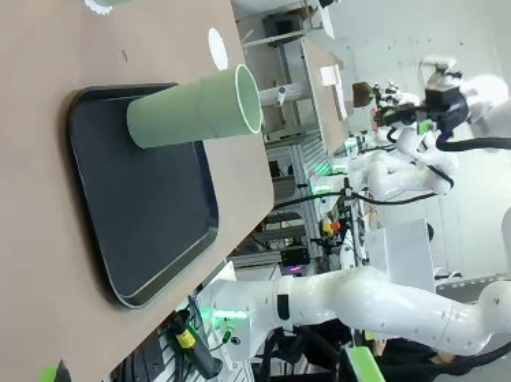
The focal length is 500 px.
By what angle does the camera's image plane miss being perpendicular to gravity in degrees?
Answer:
~73°.
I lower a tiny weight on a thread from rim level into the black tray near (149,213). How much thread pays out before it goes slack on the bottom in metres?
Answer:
~0.011 m.
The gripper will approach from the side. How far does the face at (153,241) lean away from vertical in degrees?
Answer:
~89°.
